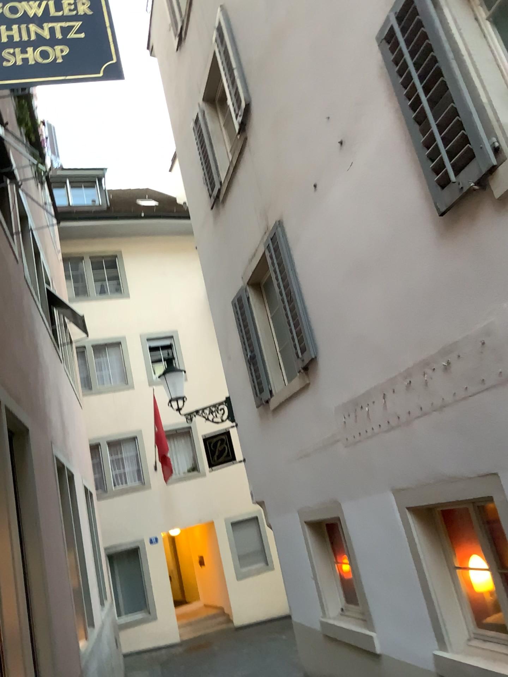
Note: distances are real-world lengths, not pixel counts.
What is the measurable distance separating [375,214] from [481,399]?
1.58 meters

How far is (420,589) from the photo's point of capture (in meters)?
4.28

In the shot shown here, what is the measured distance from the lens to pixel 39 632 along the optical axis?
4320 mm

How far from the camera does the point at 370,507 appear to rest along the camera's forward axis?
4.84 meters

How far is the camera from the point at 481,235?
10.4 feet

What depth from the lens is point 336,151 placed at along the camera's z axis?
4.67m

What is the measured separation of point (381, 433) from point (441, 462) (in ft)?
2.46

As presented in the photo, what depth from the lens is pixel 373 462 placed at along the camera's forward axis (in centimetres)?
472

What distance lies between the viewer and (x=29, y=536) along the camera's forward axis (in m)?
4.16

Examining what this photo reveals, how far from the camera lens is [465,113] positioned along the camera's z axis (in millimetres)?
3080

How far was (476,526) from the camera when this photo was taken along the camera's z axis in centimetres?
388

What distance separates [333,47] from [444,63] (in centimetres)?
153

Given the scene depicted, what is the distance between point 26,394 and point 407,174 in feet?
11.2

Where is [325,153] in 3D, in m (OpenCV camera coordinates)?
(0.63, -1.53, 4.86)

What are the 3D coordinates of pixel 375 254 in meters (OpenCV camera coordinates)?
(0.93, -0.59, 4.28)

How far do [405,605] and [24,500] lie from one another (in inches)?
121

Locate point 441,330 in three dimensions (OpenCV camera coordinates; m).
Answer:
(1.23, -0.01, 3.66)
